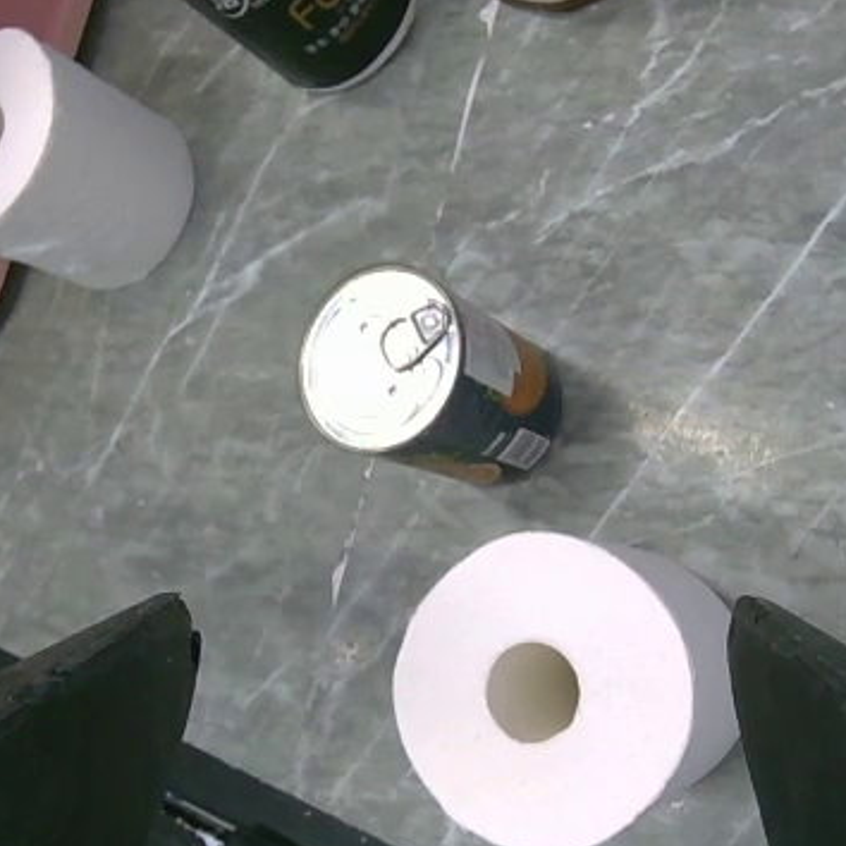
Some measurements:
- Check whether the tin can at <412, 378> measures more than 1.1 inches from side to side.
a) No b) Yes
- b) Yes
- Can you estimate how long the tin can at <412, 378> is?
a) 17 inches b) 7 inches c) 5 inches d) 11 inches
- c) 5 inches
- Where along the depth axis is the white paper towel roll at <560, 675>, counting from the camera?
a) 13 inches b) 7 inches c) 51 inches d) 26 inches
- a) 13 inches
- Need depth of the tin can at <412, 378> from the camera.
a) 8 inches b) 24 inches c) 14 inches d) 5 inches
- c) 14 inches
